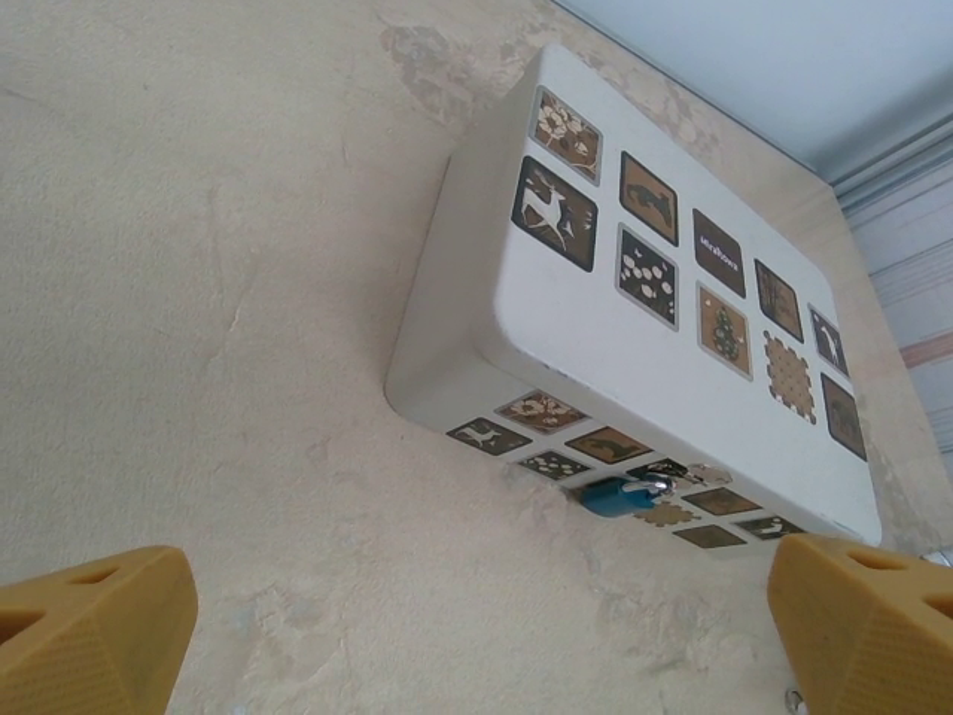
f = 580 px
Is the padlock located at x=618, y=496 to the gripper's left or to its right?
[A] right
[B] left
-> [A]
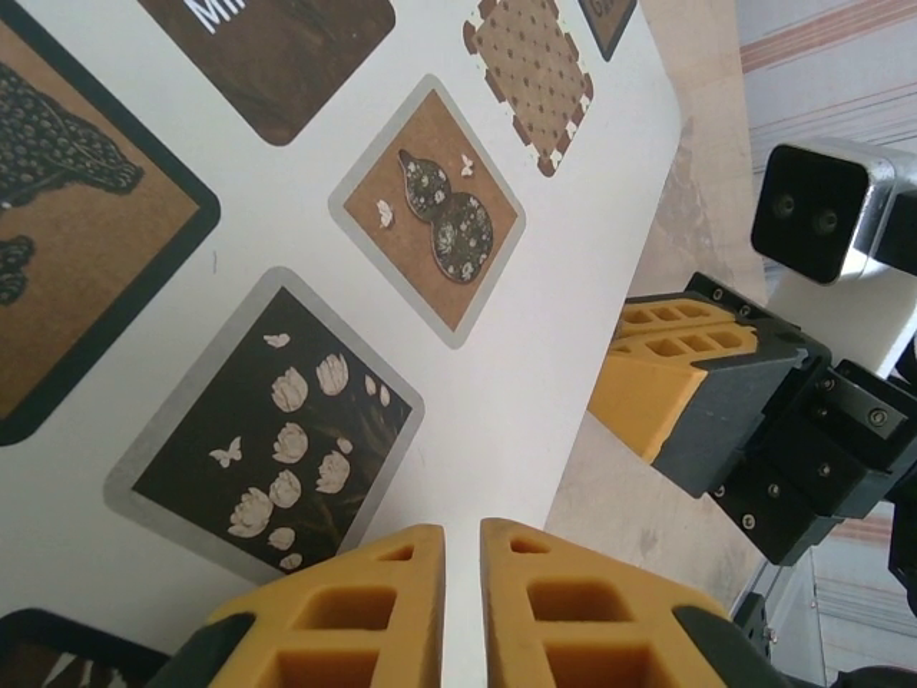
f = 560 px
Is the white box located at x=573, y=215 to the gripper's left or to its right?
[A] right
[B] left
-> [A]
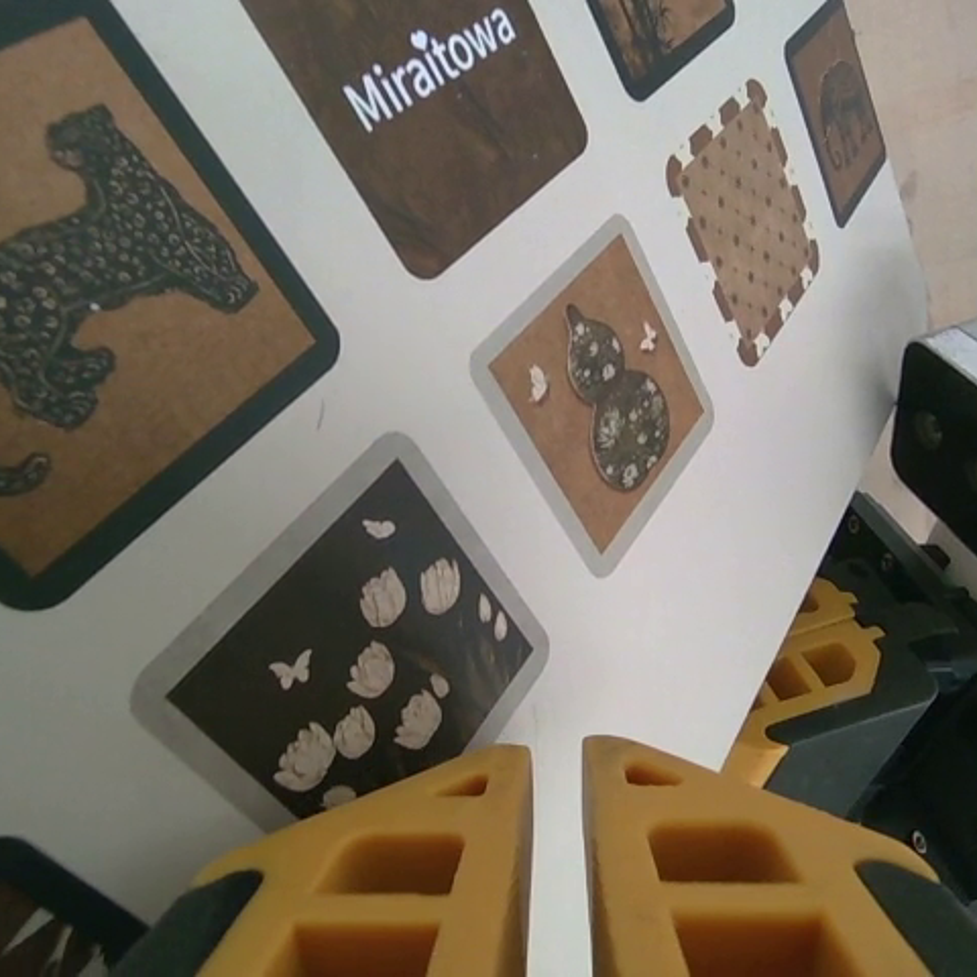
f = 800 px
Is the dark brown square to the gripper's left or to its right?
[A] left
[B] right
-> [A]
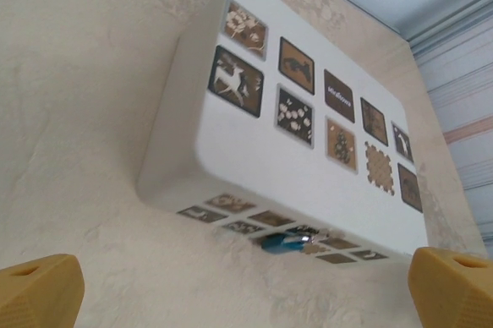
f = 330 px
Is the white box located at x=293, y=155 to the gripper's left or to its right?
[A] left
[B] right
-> [B]
